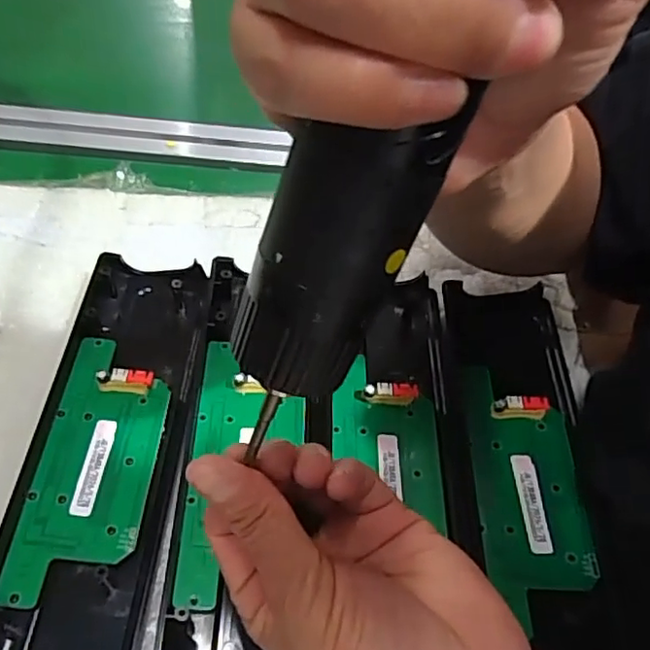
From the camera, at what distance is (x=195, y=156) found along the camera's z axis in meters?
0.452

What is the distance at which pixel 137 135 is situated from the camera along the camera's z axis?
45.7 centimetres

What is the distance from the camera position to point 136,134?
1.498 feet

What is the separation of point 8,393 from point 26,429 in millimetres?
28

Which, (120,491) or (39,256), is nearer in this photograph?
(120,491)

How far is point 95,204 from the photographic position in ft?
1.316

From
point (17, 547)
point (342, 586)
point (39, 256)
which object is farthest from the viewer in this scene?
point (39, 256)

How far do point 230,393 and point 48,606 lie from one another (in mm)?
129

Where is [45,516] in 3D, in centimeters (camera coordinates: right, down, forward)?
(-12.8, 8.8, 26.4)

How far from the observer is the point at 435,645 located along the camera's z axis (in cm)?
17.1

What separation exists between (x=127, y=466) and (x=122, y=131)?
0.282 meters

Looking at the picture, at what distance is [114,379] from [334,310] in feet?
0.659

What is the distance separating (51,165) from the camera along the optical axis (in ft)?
1.410

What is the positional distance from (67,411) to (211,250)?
0.142 meters

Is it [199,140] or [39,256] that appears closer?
[39,256]

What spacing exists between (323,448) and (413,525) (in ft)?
0.167

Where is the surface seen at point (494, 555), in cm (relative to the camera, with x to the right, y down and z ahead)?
(7.7, 10.6, 27.6)

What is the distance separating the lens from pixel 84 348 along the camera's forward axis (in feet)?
1.047

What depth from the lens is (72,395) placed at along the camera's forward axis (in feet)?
0.993

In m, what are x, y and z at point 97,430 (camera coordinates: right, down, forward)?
(-0.113, 0.053, 0.292)

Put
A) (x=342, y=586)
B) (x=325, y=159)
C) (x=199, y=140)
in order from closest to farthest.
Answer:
(x=325, y=159)
(x=342, y=586)
(x=199, y=140)

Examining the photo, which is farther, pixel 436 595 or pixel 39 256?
pixel 39 256

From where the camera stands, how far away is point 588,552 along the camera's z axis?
28.3 centimetres
